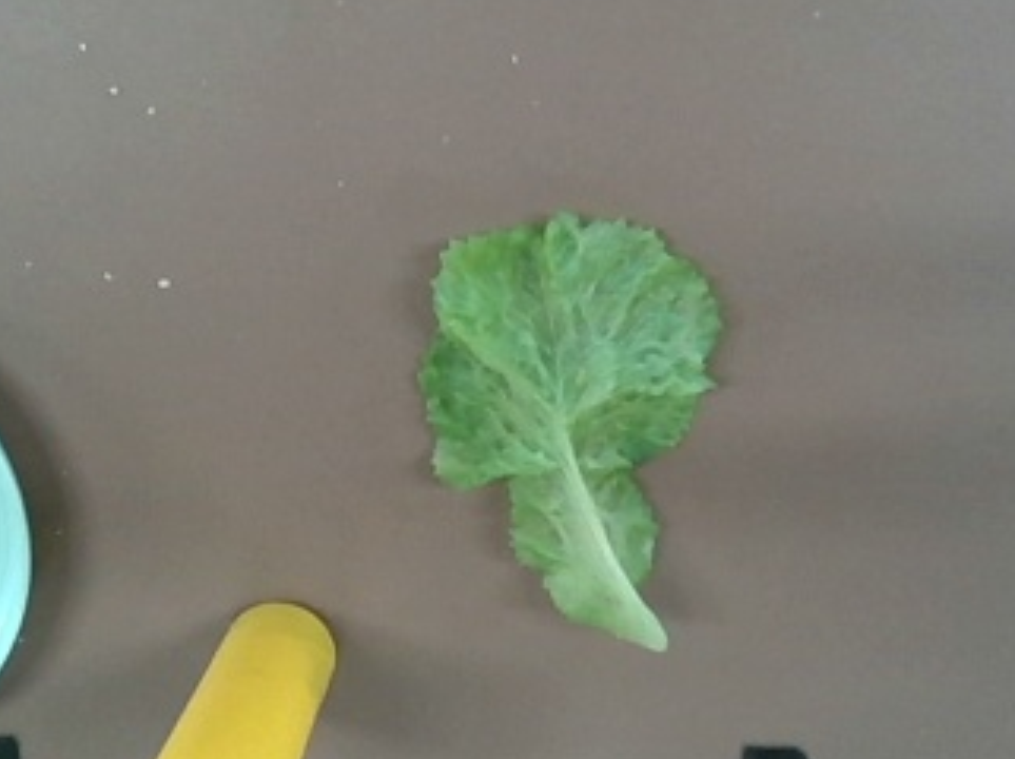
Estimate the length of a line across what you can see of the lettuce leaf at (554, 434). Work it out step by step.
Physical size ≈ 13.8 cm
Edges: (532, 568), (591, 222)
Size in the image = sqrt((591 - 532)^2 + (568 - 222)^2) = 351 px
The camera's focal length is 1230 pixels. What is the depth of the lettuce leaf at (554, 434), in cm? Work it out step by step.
Distance = focal length * physical size / size in the image = 1230 * 13.8 / 351 = 48.4 cm
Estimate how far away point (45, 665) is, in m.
0.528
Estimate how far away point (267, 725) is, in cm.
42.3
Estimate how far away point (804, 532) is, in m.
0.495
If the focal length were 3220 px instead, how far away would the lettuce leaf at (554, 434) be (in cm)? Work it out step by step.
Distance = focal length * physical size / size in the image = 3220 * 13.8 / 351 = 126.6 cm
